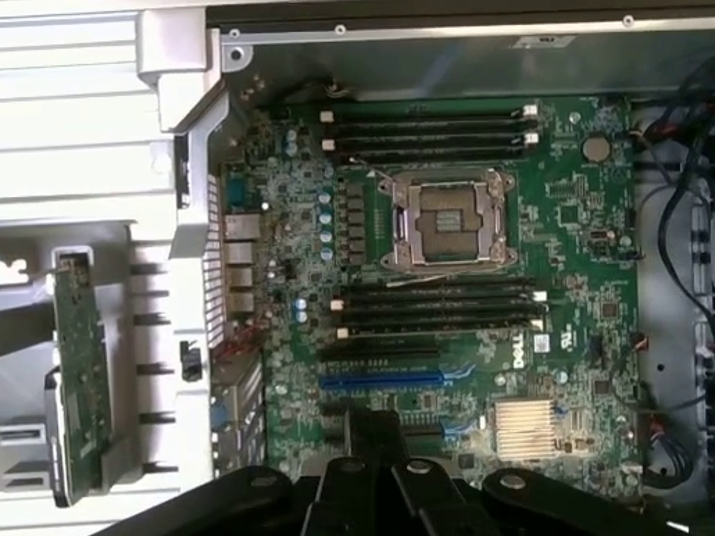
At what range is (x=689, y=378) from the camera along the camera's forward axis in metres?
0.436

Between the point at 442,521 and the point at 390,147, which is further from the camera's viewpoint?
the point at 390,147

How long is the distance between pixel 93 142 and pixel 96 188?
0.036m

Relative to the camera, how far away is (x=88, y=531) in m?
0.430

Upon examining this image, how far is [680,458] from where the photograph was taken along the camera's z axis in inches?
16.61

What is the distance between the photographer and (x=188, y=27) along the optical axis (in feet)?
0.824

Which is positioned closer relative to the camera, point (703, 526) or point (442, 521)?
point (442, 521)

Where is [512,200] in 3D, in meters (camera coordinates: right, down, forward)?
(0.116, -0.050, 0.414)

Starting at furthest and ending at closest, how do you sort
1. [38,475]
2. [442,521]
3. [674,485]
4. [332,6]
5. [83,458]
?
[674,485] > [38,475] > [83,458] > [332,6] > [442,521]

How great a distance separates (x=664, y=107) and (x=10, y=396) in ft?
1.802

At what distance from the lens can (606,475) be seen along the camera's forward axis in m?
0.425

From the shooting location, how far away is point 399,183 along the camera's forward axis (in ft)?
1.328

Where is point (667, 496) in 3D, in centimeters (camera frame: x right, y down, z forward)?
(23.8, 17.6, 43.1)

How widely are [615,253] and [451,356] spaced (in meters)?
0.146

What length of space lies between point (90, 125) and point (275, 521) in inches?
15.80

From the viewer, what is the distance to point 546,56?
0.324 m

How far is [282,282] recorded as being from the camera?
0.405 meters
